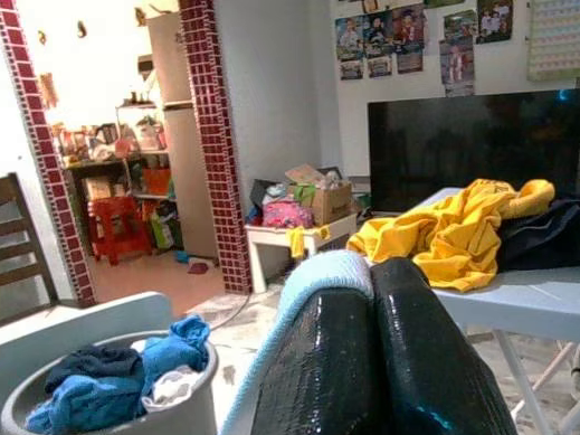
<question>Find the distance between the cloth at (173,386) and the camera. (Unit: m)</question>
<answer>Roughly 0.755m.</answer>
